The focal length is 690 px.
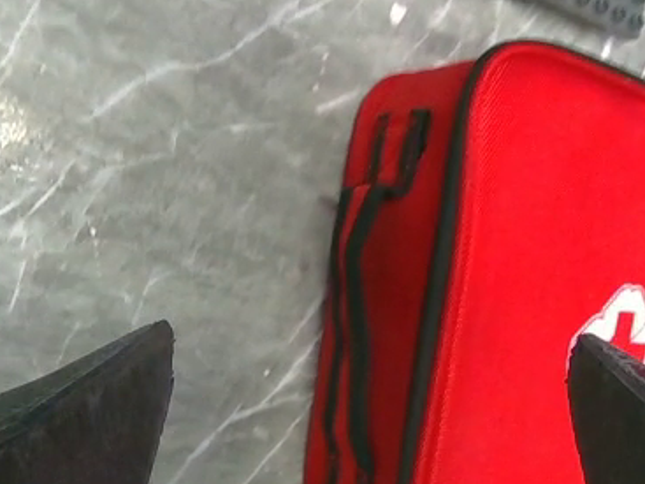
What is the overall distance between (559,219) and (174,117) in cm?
16.8

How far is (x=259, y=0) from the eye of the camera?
1.035 ft

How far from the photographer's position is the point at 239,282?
32.0 centimetres

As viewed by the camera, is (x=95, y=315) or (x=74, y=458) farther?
(x=95, y=315)

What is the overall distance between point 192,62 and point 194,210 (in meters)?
0.063

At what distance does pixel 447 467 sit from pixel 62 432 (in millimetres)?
187

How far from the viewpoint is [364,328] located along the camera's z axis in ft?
0.976

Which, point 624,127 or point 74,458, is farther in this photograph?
point 624,127

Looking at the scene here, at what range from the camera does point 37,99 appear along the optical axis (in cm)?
27.7

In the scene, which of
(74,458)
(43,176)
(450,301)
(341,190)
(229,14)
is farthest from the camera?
(341,190)

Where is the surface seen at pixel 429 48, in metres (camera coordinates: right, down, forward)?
(0.057, -0.101, 0.360)

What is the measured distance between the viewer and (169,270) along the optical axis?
305 millimetres

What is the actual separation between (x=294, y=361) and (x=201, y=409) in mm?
49

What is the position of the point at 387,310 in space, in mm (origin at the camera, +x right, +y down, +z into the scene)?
(27, 28, 284)

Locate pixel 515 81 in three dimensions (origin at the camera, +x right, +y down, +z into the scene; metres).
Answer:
(0.076, -0.063, 0.265)

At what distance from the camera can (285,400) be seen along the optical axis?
0.335 meters

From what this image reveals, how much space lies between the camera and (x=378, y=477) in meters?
0.277

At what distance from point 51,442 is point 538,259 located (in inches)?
8.53

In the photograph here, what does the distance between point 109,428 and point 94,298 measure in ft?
0.597

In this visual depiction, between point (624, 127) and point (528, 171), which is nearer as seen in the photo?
point (528, 171)

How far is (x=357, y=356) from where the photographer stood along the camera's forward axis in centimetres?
29.9

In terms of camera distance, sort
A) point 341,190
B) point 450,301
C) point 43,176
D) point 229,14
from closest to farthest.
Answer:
point 450,301 → point 43,176 → point 229,14 → point 341,190

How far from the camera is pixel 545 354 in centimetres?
28.1
